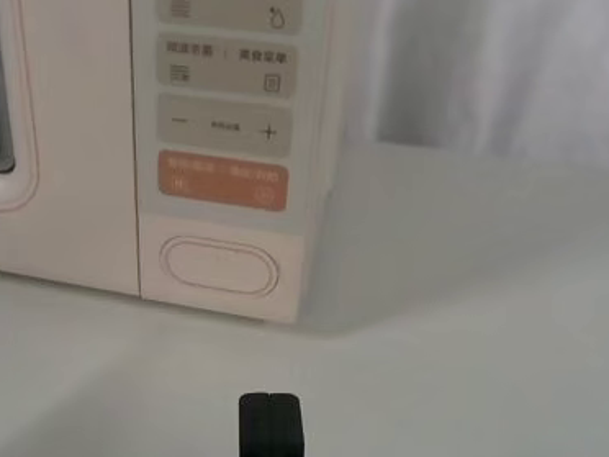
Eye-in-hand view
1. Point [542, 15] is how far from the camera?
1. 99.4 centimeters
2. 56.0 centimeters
2
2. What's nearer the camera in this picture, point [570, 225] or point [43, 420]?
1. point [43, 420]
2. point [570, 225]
1
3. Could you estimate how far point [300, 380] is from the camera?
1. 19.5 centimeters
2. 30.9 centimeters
2
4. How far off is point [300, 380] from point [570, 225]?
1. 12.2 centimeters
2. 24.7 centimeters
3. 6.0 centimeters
2
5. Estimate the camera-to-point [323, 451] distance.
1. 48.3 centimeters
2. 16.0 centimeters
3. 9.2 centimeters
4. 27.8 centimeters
4
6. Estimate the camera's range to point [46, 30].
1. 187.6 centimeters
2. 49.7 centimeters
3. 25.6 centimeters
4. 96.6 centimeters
3
